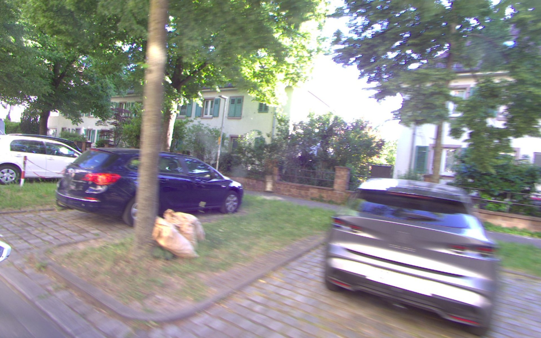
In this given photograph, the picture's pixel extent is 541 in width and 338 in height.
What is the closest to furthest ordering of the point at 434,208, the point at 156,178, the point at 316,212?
1. the point at 434,208
2. the point at 156,178
3. the point at 316,212

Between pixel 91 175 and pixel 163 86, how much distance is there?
267 cm

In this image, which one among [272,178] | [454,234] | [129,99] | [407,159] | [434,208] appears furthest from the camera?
[129,99]

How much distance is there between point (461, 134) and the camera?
8.14 m

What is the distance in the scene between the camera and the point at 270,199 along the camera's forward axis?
10307 mm

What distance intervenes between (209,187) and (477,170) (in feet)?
30.4

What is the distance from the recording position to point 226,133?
2047 centimetres

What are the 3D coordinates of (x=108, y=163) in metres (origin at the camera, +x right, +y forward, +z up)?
(-3.00, 5.12, 0.22)

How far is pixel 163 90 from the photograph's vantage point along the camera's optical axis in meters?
3.52

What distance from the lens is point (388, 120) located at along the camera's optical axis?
5874mm

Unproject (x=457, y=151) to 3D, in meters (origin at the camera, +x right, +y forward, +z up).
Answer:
(7.46, 11.18, 0.99)

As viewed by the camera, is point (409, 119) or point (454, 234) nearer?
point (454, 234)

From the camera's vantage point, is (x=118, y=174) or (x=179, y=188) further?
(x=179, y=188)

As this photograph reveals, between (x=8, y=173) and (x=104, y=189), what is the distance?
20.0 ft

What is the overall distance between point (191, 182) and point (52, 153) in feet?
21.6

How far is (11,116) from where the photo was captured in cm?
3858

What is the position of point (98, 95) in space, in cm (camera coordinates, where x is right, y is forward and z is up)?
(-1173, 1886, 530)

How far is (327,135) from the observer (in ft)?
55.8

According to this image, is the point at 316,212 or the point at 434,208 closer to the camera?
the point at 434,208

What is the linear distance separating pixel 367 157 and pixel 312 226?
11972 millimetres

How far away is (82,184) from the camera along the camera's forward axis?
494cm

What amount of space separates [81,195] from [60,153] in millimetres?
6357

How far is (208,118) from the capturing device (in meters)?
21.5
